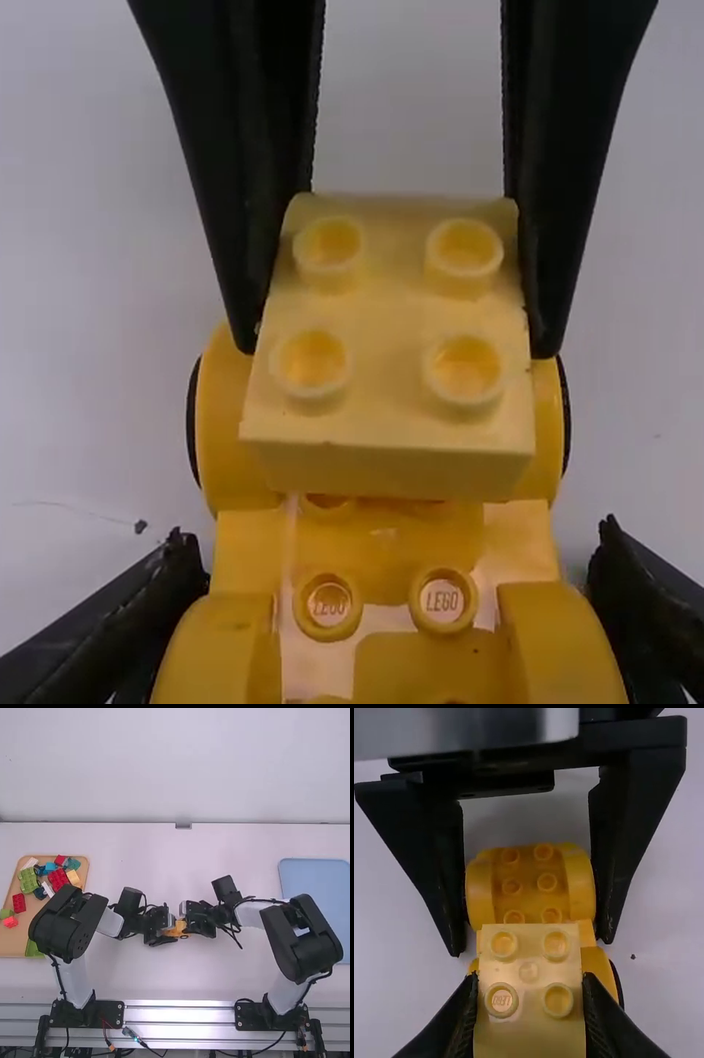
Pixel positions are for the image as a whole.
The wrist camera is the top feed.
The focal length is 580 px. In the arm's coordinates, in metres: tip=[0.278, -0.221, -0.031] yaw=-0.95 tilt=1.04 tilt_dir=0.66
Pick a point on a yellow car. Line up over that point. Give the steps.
Yellow car: at (390, 550)
Going straight down, the gripper lands at: (392, 565)
Gap right in the picture ≈ 0.001 m
Gap up in the picture ≈ -0.001 m
Picture right, in the arm's axes = (cos(yaw), sin(yaw)) = (cos(-0.95), sin(-0.95)) = (0.582, -0.813)
Picture up, in the arm's axes = (-sin(yaw), cos(yaw)) = (0.813, 0.582)
Move = gap right × picture right + gap up × picture up = 0.001 × (0.582, -0.813) + (-0.001) × (0.813, 0.582) = (0.000, -0.001) m
Target = tip + move = (0.278, -0.221) + (0.000, -0.001) = (0.278, -0.222) m
Distance to move = √(0.000² + (-0.001)²) = 0.001 m
Lined up already (within 0.02 m)? 0.001 < 0.02, so yes
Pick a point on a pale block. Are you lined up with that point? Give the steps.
Pale block: at (387, 338)
Going straight down, the gripper lands at: (392, 565)
Gap right in the picture ≈ 0.002 m
Gap up in the picture ≈ 0.018 m
Picture right, in the arm's axes = (cos(yaw), sin(yaw)) = (cos(-0.95), sin(-0.95)) = (0.582, -0.813)
Picture up, in the arm's axes = (-sin(yaw), cos(yaw)) = (0.813, 0.582)
Move = gap right × picture right + gap up × picture up = 0.002 × (0.582, -0.813) + 0.018 × (0.813, 0.582) = (0.016, 0.009) m
Target = tip + move = (0.278, -0.221) + (0.016, 0.009) = (0.294, -0.212) m
Distance to move = √(0.016² + 0.009²) = 0.018 m
Lined up (within 0.02 m)? 0.018 < 0.02, so yes
